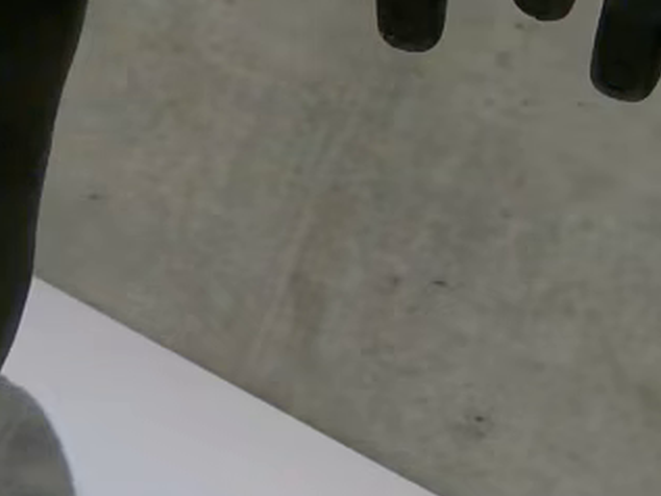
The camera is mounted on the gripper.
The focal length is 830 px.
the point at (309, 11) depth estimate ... 717 millimetres.
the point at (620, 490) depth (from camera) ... 633 millimetres.
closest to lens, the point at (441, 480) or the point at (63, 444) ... The point at (63, 444).
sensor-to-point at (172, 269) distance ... 781 millimetres.
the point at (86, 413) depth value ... 617 millimetres.
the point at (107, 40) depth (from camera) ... 796 millimetres.
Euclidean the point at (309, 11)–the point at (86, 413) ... 377 millimetres.
